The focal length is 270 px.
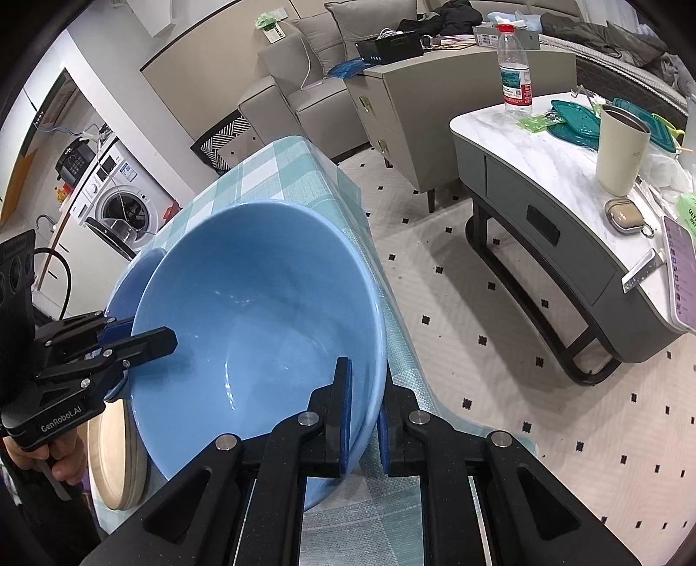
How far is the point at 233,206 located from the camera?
0.138 m

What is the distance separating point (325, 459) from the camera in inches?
2.53

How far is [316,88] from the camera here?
1001 mm

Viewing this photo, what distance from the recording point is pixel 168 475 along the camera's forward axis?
0.088 m

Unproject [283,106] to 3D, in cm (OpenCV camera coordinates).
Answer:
(-31.8, -80.4, 84.9)

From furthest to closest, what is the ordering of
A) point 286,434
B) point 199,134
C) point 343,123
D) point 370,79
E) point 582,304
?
point 199,134
point 343,123
point 370,79
point 582,304
point 286,434

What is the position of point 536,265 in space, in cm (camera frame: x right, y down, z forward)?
(47.0, -9.5, 60.1)

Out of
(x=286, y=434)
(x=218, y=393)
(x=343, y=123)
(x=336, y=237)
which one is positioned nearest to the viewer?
(x=286, y=434)

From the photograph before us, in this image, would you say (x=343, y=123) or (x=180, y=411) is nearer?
(x=180, y=411)

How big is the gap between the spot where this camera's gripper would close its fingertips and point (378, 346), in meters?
0.043

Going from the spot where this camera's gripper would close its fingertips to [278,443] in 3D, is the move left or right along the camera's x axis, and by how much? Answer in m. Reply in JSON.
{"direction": "left", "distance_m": 0.024}

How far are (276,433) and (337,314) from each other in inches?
3.56

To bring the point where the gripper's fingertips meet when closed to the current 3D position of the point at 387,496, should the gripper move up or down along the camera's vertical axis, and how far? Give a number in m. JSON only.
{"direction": "down", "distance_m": 0.082}

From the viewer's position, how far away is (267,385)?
6.76 inches

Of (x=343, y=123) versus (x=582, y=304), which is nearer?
(x=582, y=304)

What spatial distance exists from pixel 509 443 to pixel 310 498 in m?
0.073

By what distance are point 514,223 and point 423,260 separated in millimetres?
329

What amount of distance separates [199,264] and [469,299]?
2.006 ft

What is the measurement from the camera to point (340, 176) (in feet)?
1.470

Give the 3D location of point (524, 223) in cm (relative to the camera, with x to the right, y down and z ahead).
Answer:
(29.5, -14.0, 40.1)

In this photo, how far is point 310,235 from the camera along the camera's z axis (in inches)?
5.38

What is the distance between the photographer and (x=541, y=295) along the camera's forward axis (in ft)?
1.835

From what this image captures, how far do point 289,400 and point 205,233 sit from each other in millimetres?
123

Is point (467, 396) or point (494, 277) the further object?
point (494, 277)

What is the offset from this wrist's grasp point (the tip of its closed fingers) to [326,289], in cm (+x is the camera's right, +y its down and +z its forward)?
(-2.1, -4.3, 2.4)

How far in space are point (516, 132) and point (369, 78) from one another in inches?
14.58

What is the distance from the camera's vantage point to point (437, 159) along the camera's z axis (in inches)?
24.42
